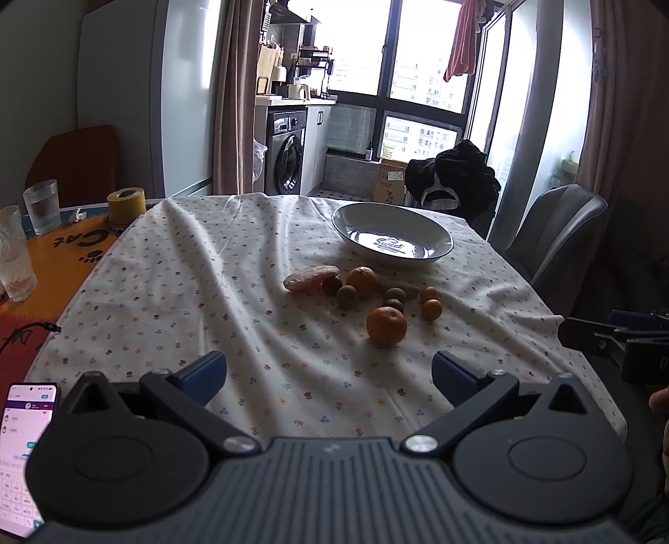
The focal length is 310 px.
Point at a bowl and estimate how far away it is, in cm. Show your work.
Location: (393, 234)
Edge pixels: (332, 223), (452, 247)
Apparent size = √((452 - 332)² + (247 - 223)²) = 122 px
Real size ≈ 20.0 cm
Distance = focal length × real size / apparent size = 310 × 20.0 / 122 = 50.8 cm
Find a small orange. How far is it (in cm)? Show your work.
Location: (386, 324)
Edge pixels: (366, 326), (407, 326)
Apparent size = 407 - 366 = 41 px
Real size ≈ 4.2 cm
Distance = focal length × real size / apparent size = 310 × 4.2 / 41 = 31.8 cm
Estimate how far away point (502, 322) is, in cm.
37.0
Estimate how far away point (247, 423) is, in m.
0.229
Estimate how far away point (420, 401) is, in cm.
26.5
